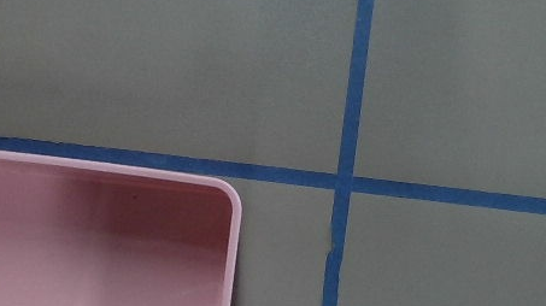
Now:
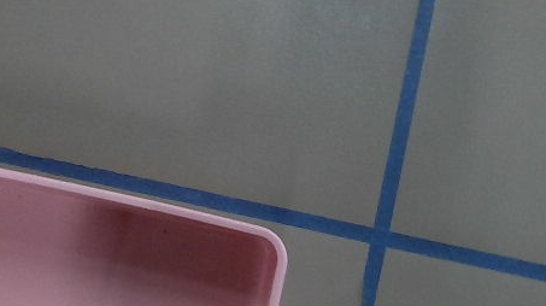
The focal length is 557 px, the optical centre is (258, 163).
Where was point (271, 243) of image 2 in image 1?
[225, 193]
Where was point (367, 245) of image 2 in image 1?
[332, 191]
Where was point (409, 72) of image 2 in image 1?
[359, 19]
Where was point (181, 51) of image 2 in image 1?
[133, 19]
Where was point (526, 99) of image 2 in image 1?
[476, 34]
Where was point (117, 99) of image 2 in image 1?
[75, 72]
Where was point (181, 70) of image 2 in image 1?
[135, 38]
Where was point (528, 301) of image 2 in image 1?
[492, 231]
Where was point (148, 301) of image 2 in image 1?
[126, 266]
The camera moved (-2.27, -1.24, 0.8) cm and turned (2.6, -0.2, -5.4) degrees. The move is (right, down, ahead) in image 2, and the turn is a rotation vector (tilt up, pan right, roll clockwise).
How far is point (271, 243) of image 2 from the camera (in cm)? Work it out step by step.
Match in image 1: (225, 193)
Lens distortion: small
Without the rotation = (225, 193) rotated by (-2.6, 0.2, 5.4) degrees = (223, 215)
Parallax in x = 223 − 271 = -48 px
Pixels from centre = 223 − 258 = -35 px
Depth = (focal length × move right − pixels from centre × move ahead) ÷ parallax = (557 × (-2.27) − (-35) × 0.8) ÷ (-48) = (-1264.39 − (-28)) ÷ (-48) = -1236.39 ÷ (-48) = 25.8 cm
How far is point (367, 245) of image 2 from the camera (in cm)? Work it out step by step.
Match in image 1: (332, 191)
Lens distortion: small
Without the rotation = (332, 191) rotated by (-2.6, 0.2, 5.4) degrees = (330, 223)
Parallax in x = 330 − 367 = -37 px
Pixels from centre = 330 − 258 = 72 px
Depth = (focal length × move right − pixels from centre × move ahead) ÷ parallax = (557 × (-2.27) − 72 × 0.8) ÷ (-37) = (-1264.39 − 57.6) ÷ (-37) = -1321.99 ÷ (-37) = 35.7 cm
